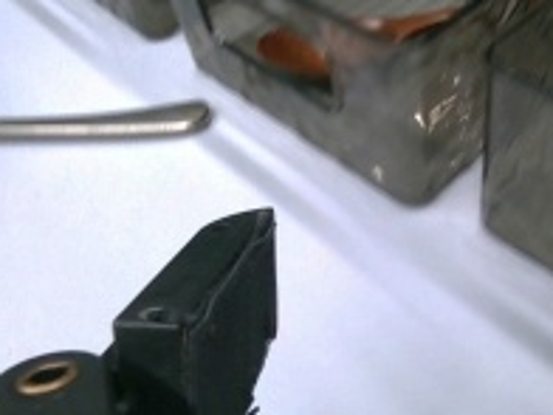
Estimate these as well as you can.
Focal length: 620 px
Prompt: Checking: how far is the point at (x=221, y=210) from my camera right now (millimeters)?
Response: 253 mm

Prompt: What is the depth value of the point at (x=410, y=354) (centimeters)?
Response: 19.4 cm

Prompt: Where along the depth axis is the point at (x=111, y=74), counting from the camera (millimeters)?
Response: 328 mm

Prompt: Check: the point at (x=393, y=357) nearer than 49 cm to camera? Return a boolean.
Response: true

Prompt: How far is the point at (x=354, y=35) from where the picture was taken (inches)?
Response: 7.4 in

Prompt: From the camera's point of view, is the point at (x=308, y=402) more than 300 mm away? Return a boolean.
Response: false

